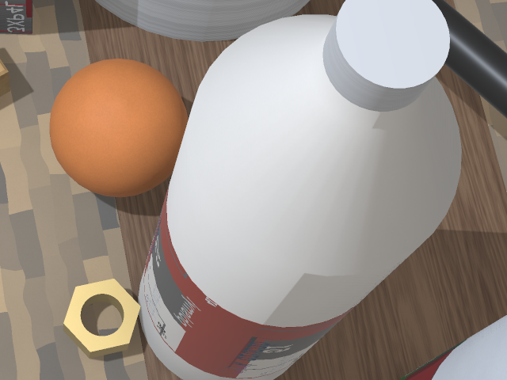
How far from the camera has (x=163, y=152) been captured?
56.6cm

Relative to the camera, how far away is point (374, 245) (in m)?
0.366

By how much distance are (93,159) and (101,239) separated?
0.059 meters

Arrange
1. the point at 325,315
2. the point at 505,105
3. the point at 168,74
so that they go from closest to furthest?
the point at 325,315 < the point at 505,105 < the point at 168,74

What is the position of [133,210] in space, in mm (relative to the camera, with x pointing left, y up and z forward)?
(60, -10, 610)

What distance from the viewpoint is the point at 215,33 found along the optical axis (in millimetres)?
637

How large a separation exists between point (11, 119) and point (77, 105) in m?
0.070

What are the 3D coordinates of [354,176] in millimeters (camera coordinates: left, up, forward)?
(-28, 4, 343)

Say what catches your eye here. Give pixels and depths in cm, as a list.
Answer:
- nut (109, 296): 58.0 cm

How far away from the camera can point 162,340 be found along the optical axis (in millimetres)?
555

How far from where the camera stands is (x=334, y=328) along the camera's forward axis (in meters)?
0.608

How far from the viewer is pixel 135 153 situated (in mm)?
558

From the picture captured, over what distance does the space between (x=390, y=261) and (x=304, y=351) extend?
0.167m

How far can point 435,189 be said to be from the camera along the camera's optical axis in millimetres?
368

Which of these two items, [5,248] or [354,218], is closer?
[354,218]

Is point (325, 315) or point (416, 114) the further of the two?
point (325, 315)

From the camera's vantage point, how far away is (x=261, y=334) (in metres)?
0.458

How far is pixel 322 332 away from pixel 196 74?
8.06 inches
